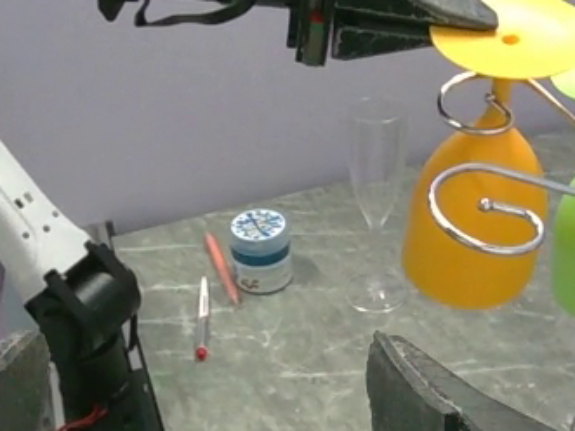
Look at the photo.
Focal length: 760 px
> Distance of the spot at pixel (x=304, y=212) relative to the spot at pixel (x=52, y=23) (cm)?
36.7 cm
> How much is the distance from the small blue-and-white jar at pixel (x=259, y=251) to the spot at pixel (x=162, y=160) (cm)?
20.9 cm
